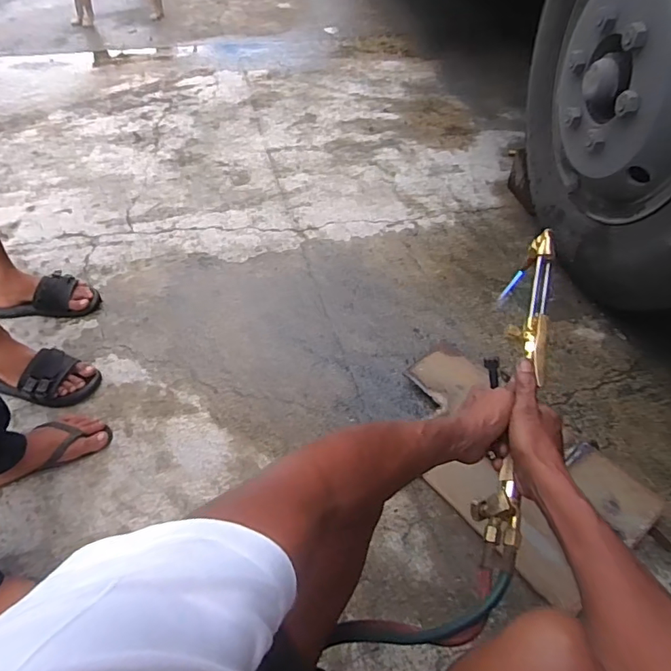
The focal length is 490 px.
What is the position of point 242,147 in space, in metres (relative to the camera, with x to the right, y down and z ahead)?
(-0.334, -0.680, 1.773)

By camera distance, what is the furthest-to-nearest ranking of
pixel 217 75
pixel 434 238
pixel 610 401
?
pixel 217 75
pixel 434 238
pixel 610 401

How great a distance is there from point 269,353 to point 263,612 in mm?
879

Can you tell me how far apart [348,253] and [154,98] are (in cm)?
136.6

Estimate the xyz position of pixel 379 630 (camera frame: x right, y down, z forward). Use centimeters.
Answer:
(4.7, 31.0, 51.6)

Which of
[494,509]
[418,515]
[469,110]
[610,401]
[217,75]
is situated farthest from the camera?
[217,75]

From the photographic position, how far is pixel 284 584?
0.812 ft

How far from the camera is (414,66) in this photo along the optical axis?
2.24m

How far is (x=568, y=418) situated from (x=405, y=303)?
1.440 feet

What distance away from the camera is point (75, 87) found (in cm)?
216.4

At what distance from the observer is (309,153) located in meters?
1.73

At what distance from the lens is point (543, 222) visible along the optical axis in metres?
1.31

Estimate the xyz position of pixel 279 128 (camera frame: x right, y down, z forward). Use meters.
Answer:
(-0.215, -0.792, 1.884)

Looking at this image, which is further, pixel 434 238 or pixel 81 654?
pixel 434 238

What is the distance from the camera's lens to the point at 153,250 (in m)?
1.38

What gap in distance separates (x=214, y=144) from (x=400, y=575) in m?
1.58

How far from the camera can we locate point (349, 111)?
6.391 ft

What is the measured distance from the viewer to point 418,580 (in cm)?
75.3

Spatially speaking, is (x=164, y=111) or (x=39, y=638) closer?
(x=39, y=638)

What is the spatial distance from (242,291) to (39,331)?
48.9 centimetres

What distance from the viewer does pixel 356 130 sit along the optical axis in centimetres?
182.7

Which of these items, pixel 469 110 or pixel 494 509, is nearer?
pixel 494 509

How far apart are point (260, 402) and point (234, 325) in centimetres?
23.6
